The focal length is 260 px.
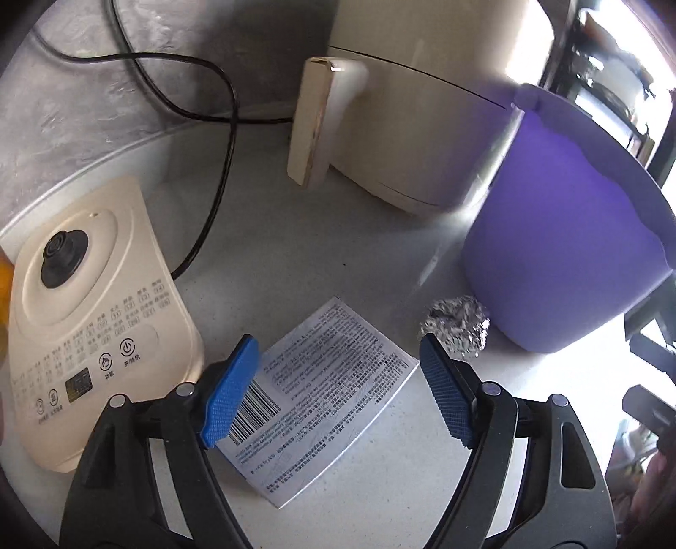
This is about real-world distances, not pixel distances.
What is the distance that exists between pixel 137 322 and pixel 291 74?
30.5 cm

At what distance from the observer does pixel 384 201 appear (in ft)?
0.816

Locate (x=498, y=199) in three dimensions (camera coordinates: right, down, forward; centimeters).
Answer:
(11.5, -5.1, 15.4)

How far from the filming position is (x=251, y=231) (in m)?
0.195

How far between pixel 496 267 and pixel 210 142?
0.294m

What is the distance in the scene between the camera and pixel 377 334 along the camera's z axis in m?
0.138

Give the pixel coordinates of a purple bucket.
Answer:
(562, 262)

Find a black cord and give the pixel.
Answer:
(224, 169)

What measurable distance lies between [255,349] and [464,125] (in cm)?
20.2

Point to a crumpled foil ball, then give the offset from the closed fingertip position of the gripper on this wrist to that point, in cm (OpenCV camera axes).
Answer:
(459, 327), offset (7.1, -0.2, 0.5)

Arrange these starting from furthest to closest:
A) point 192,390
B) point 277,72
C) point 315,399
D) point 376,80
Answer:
1. point 277,72
2. point 376,80
3. point 315,399
4. point 192,390

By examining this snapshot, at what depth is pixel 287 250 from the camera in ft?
0.624

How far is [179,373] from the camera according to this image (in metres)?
0.099

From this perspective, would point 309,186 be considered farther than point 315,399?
Yes

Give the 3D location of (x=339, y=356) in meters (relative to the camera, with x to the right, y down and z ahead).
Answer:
(0.001, 0.043, 0.127)

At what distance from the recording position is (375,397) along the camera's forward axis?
0.382 feet

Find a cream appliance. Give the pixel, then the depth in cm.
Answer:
(406,110), 16.7 cm

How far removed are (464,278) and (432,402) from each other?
11.2 cm

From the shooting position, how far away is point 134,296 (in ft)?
0.380

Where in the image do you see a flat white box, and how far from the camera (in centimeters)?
(325, 393), 11.4 centimeters

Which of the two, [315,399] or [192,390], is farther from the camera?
[315,399]

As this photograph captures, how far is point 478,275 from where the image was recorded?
0.183 meters
